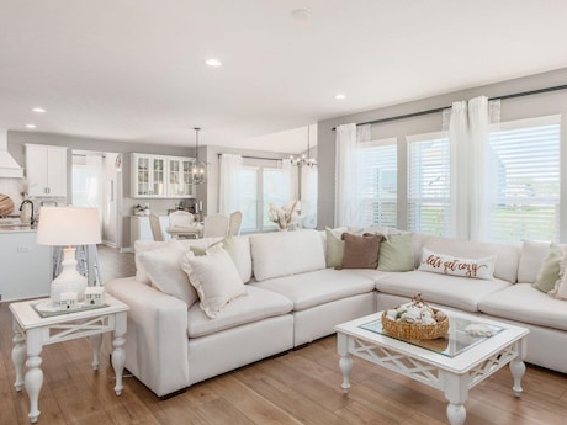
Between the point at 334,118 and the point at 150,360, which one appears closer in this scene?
the point at 150,360

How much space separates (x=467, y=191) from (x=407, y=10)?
2391 mm

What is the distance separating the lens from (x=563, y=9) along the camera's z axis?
2451mm

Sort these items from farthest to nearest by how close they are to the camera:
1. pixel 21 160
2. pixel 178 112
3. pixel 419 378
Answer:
pixel 21 160
pixel 178 112
pixel 419 378

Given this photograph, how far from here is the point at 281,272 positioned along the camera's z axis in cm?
388

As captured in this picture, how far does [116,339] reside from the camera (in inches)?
103

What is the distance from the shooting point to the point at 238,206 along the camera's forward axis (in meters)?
9.92

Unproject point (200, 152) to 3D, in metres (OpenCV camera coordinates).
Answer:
(-1.99, -1.48, 9.84)

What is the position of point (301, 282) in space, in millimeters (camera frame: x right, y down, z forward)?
(178, 651, 3638)

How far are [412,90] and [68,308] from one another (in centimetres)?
398

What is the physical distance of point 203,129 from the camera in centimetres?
745

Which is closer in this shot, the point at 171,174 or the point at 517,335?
the point at 517,335

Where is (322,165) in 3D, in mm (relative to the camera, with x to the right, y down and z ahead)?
(635, -746, 6185)

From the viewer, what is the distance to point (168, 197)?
978 centimetres

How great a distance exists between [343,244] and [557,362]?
2301mm

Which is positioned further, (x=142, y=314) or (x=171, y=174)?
(x=171, y=174)

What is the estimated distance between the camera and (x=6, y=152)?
759 centimetres

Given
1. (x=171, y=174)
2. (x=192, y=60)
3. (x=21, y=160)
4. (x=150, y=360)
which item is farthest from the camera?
(x=171, y=174)

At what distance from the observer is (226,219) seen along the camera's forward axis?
6.29 metres

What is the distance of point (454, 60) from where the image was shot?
11.4 ft

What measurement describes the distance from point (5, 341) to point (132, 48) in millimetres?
2754

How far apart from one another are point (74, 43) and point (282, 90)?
2086 millimetres

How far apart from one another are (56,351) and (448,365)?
309cm
